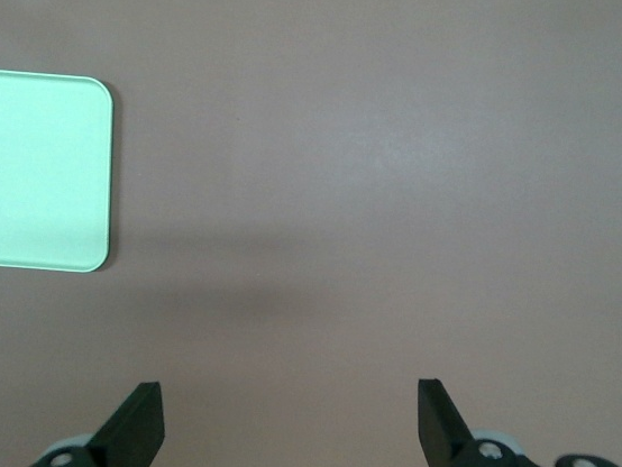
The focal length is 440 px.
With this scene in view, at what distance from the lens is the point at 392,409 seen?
0.633 m

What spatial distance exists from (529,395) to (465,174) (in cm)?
33.7

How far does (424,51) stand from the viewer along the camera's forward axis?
57.3cm

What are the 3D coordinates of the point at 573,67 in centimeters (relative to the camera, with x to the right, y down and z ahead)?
(35.3, -22.3, 57.0)

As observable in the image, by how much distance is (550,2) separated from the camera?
0.561 meters

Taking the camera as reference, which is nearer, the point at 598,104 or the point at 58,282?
the point at 598,104

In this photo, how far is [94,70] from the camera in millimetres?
587

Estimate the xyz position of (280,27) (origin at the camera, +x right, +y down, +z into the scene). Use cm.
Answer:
(-4.1, -27.5, 57.5)

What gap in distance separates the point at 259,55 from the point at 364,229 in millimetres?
274

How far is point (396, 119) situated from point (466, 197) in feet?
0.471

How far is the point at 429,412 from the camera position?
0.434 ft

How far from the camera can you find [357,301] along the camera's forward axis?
0.616 meters

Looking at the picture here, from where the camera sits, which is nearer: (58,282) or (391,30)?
(391,30)

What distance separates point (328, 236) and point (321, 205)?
1.70 inches

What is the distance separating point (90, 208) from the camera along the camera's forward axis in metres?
0.606

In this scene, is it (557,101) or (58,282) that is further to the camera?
(58,282)

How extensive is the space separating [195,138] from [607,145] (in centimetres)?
56.5

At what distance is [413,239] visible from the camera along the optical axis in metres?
0.604

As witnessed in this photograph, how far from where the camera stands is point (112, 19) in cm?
57.9

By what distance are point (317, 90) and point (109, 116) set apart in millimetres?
284

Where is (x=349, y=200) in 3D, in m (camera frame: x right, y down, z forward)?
(0.054, -0.046, 0.599)
